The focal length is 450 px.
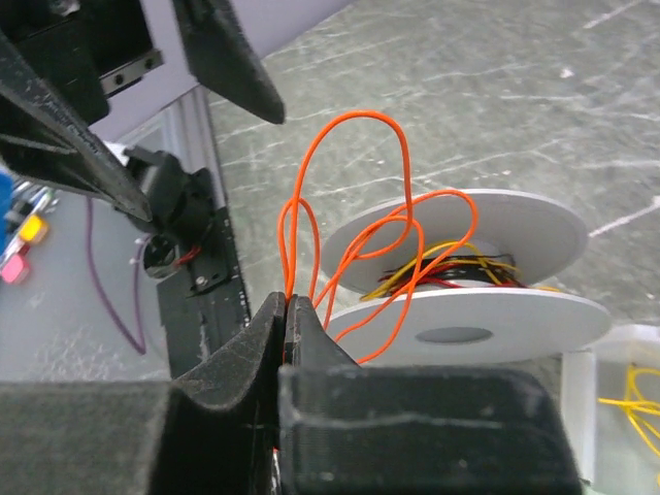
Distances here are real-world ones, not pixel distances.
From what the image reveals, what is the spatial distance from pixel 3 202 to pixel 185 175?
0.55m

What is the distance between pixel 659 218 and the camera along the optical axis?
0.41m

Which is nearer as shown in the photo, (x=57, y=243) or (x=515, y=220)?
(x=515, y=220)

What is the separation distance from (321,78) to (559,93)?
31.8cm

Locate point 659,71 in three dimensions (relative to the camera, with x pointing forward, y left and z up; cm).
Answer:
(46.0, -33.1, 17.7)

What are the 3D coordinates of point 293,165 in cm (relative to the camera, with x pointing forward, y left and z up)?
(60.5, 5.0, 11.1)

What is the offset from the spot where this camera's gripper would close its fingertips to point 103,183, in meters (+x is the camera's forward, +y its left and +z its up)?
(0.040, 0.085, 0.046)

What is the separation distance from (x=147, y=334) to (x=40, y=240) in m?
0.36

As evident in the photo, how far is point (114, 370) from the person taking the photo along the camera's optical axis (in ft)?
1.89

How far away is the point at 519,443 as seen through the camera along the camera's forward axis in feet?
0.10

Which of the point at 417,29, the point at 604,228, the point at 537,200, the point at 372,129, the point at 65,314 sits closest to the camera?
the point at 537,200

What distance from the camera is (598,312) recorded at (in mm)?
268

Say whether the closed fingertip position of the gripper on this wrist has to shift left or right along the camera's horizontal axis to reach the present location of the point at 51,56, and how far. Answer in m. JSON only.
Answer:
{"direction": "left", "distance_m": 0.115}

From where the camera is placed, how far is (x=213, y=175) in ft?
2.15

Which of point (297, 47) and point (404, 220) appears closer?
point (404, 220)

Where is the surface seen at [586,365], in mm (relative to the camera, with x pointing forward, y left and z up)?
(342, -192, -89)

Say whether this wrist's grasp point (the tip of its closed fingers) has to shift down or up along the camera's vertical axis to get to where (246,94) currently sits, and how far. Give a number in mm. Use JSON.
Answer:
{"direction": "up", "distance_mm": 97}

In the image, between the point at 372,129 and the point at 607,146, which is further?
the point at 372,129

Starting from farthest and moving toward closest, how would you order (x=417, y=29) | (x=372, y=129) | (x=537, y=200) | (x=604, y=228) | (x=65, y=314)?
(x=65, y=314)
(x=417, y=29)
(x=372, y=129)
(x=604, y=228)
(x=537, y=200)

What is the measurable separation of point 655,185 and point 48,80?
1.574 ft

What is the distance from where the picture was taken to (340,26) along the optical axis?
2.259 feet

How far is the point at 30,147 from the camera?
0.20 m

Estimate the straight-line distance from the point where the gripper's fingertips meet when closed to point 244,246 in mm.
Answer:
443

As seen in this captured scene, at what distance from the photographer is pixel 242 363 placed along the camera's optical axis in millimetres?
83

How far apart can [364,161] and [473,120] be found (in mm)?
135

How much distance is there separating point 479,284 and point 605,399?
0.16 m

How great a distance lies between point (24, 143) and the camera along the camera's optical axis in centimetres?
18.7
